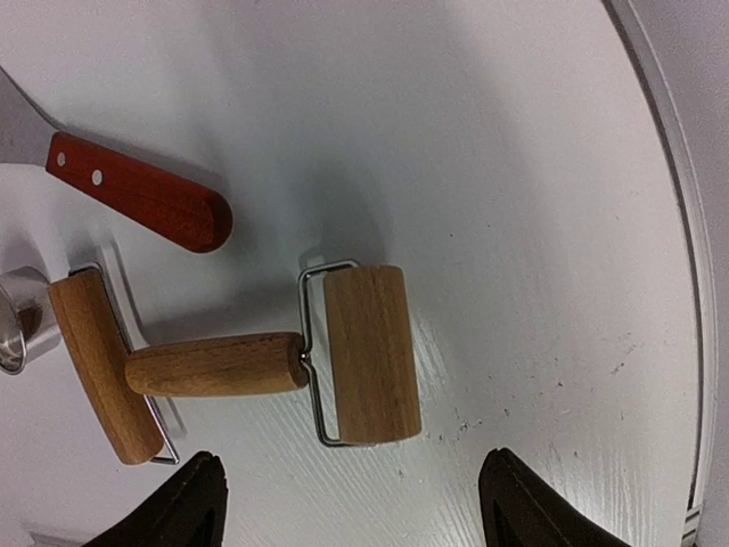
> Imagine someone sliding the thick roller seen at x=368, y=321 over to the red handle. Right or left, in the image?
left
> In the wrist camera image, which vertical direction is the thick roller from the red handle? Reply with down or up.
down
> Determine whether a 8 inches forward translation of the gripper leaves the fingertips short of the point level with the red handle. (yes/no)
no
